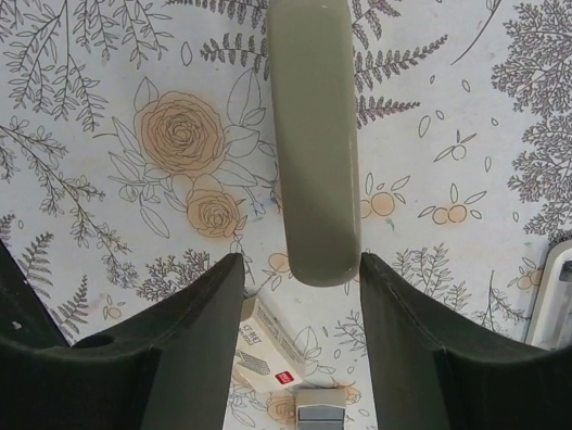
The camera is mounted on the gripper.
Q1. Can you see a grey-green stapler? Return a boolean.
A1. True

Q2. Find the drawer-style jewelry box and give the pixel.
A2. Not found

Q3. Need depth of point x=471, y=156 from the camera. Report lengths in cm. Just the number.
A3. 18.8

Q4. is point x=308, y=117 nearer to camera compared to the beige box
Return a boolean.
A4. True

Q5. is point x=52, y=287 further away than 10cm from cam
Return a boolean.
A5. True

Q6. Point to any staples, then give the depth in cm.
A6. x=319, y=425, 26.4cm

